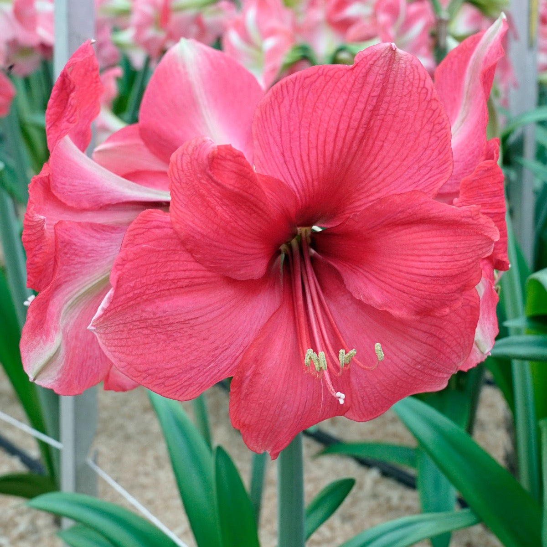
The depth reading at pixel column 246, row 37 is 0.684m.
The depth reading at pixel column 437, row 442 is 0.470m.
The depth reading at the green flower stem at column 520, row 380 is 0.536m.
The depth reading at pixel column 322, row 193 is 0.326m.
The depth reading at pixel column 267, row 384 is 0.322m.
